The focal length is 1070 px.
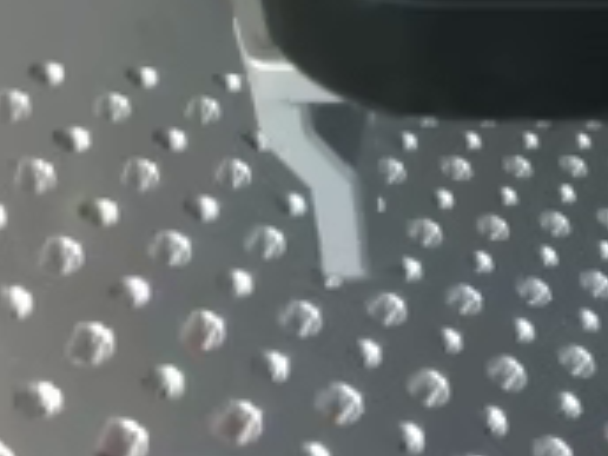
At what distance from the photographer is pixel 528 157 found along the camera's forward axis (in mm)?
276

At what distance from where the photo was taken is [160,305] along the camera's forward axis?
20.1 centimetres

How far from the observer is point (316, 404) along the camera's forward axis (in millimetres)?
197

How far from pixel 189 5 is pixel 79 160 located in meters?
0.066

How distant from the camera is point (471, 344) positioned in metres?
0.220

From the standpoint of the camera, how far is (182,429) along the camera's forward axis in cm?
18.4

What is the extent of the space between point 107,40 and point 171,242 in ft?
0.196

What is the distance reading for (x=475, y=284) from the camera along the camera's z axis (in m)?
0.234

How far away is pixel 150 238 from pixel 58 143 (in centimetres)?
2.8

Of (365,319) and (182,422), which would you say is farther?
(365,319)

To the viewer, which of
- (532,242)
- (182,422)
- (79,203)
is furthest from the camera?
(532,242)

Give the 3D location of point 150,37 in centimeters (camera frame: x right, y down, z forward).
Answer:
(-3.5, -4.4, 25.5)

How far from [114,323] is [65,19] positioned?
0.279 ft

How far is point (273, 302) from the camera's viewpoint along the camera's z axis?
21.0cm

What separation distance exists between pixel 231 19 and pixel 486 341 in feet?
0.346

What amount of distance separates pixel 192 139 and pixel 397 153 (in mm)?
50

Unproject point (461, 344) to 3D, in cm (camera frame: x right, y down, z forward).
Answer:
(3.2, 2.4, 22.0)

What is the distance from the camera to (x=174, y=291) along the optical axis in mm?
204

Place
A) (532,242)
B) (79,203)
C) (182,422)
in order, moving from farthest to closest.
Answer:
(532,242), (79,203), (182,422)

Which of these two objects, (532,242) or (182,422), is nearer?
(182,422)

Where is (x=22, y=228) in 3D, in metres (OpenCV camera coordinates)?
(-0.049, 0.000, 0.203)

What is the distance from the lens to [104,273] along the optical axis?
0.662 feet
